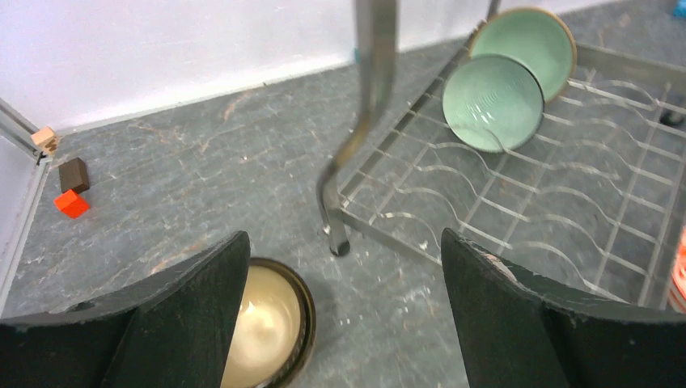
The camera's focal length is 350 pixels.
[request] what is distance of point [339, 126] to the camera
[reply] Somewhere near 51.4 cm.
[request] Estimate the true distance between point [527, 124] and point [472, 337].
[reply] About 33.0 cm, straight-line.
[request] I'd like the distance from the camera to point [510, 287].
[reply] 8.5 cm from the camera.
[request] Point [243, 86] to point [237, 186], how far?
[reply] It's about 20.9 cm.
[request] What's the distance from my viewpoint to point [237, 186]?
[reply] I'd estimate 47.3 cm.
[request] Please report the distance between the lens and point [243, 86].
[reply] 59.0 cm, roughly.
